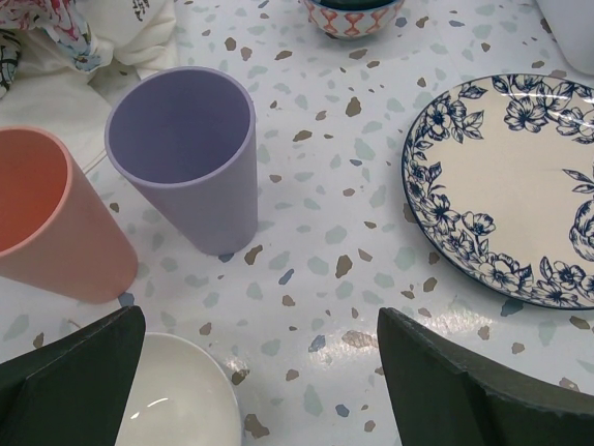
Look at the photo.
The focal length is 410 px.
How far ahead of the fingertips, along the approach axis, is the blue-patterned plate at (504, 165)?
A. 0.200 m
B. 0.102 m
A.
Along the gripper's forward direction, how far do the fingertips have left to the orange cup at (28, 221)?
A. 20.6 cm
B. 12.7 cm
B.
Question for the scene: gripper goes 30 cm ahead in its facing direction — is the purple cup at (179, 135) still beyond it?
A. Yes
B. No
B.
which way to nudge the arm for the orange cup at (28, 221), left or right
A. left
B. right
A.
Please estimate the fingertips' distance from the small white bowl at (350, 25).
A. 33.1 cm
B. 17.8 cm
A.
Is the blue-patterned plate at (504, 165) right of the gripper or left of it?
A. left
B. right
B.
